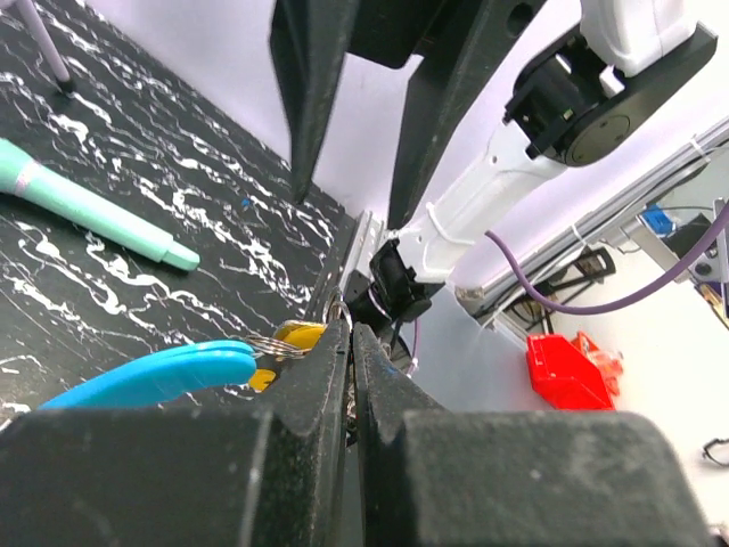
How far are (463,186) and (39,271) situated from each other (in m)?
0.403

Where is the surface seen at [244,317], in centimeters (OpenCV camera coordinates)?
(-12.7, 4.6, 50.8)

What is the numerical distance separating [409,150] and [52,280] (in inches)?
14.39

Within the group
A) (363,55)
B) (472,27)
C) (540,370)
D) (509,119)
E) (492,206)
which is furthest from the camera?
(540,370)

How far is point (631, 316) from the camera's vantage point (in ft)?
8.613

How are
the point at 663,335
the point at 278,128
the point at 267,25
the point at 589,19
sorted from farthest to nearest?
1. the point at 663,335
2. the point at 278,128
3. the point at 267,25
4. the point at 589,19

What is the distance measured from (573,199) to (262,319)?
0.583 meters

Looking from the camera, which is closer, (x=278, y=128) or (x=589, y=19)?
(x=589, y=19)

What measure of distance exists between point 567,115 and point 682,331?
8.594 ft

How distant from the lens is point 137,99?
61.4 cm

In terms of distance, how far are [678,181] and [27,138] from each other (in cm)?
88.6

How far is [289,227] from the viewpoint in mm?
665

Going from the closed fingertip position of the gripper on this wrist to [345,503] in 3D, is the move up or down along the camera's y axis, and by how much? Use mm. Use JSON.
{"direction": "down", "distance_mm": 208}

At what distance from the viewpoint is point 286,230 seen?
0.657m

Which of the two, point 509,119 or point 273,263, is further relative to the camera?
point 273,263

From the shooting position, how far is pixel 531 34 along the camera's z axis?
2.072ft

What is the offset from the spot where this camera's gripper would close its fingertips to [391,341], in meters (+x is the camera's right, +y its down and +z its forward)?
(0.052, 0.073, 0.487)

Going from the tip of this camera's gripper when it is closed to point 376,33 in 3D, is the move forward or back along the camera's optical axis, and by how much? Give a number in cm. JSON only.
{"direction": "forward", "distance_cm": 3.4}

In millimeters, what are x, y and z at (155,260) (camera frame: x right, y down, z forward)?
(-209, -18, 463)

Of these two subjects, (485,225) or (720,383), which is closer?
(485,225)

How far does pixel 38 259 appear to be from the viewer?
1.291 ft

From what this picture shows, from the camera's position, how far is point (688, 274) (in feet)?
2.678

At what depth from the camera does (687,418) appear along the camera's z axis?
212.4 centimetres

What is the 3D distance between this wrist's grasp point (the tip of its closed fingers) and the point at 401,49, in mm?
124

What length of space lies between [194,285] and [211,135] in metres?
0.299

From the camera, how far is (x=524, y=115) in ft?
1.306

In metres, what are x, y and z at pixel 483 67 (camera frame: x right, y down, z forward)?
(0.043, -0.070, 0.149)
